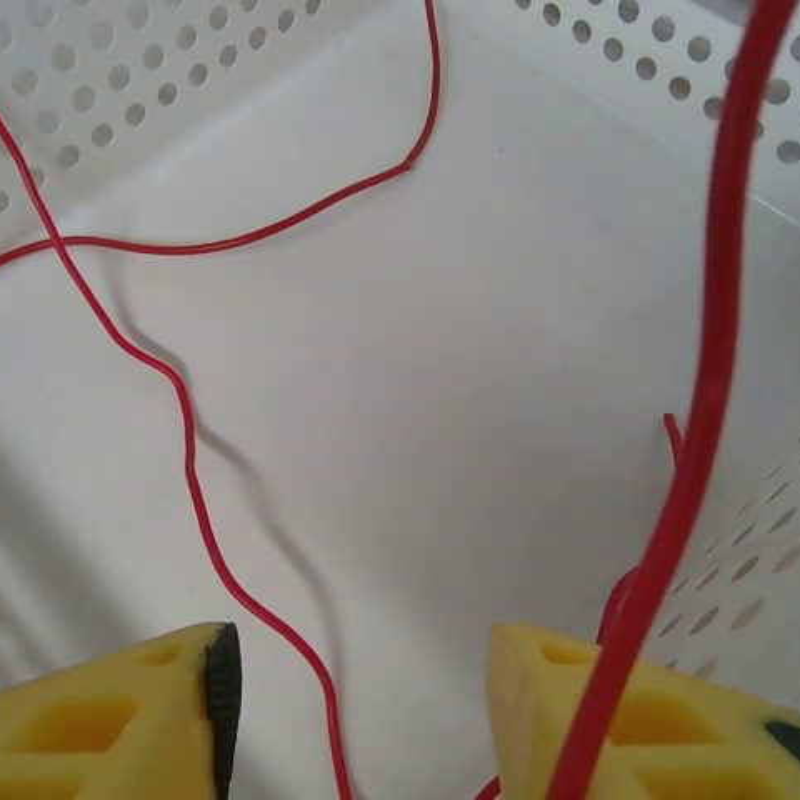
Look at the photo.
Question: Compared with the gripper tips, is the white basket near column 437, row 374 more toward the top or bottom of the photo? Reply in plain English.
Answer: The white basket near column 437, row 374 is closer to the top edge than the gripper tips.

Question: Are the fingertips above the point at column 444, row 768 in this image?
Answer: Yes.

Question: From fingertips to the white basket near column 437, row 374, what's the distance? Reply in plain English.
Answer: The Euclidean distance from the gripper fingertips to the white basket near column 437, row 374 is 0.130m.

